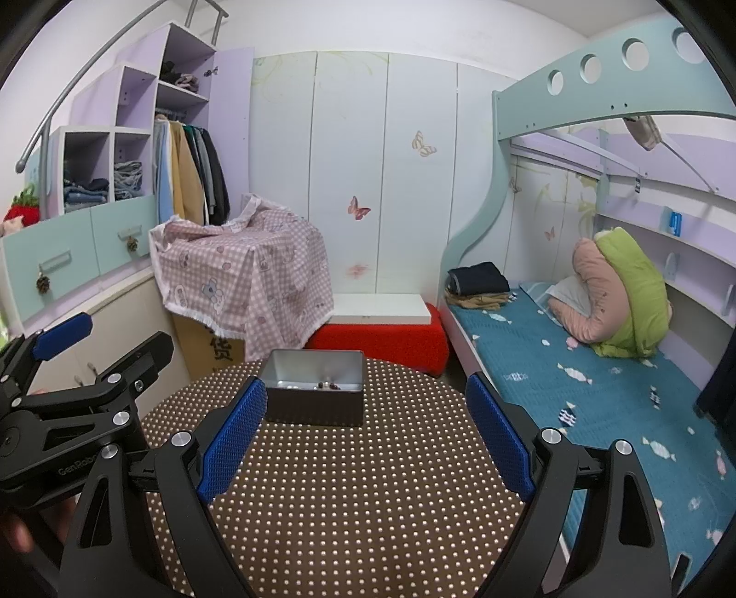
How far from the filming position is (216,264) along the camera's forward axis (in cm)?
84.9

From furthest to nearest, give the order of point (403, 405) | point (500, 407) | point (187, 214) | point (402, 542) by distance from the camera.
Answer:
1. point (187, 214)
2. point (403, 405)
3. point (402, 542)
4. point (500, 407)

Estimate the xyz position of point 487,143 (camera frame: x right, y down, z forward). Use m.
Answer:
(0.717, -0.937, 1.331)

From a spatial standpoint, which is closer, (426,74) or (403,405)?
(403,405)

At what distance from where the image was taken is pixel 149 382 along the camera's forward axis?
0.103 m

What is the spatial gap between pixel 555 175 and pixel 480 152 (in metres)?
0.552

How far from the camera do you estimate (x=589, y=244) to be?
111.5cm

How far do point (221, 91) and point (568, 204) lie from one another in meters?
2.245

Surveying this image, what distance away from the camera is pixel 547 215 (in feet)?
4.819

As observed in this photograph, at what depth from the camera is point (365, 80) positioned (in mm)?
1208

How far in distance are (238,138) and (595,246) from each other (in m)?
1.995

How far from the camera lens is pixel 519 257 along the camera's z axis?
1601 millimetres

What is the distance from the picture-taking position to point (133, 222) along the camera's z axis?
79.3 cm

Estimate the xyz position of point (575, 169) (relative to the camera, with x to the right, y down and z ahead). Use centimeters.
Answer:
(138.3, -88.9, 130.6)

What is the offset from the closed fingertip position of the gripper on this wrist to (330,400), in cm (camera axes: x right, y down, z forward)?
(-4.4, 8.4, 22.3)

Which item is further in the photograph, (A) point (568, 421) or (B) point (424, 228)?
(B) point (424, 228)

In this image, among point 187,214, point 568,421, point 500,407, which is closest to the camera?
point 500,407

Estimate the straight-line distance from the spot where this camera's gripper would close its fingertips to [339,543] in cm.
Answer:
22.0

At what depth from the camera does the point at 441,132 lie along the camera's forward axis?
4.351 ft

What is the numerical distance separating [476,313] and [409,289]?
0.468 m

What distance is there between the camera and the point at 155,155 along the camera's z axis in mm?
842

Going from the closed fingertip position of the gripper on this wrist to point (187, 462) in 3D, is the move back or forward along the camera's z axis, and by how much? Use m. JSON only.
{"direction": "back", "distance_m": 0.070}

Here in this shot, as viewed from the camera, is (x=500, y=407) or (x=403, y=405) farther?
(x=403, y=405)

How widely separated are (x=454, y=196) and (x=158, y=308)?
1.564 meters

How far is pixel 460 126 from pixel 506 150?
30.0cm

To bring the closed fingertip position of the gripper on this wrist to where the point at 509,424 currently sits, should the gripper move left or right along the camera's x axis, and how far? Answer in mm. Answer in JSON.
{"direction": "right", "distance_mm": 44}

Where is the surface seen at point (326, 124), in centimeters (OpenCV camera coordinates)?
(-20.1, -99.6, 132.1)
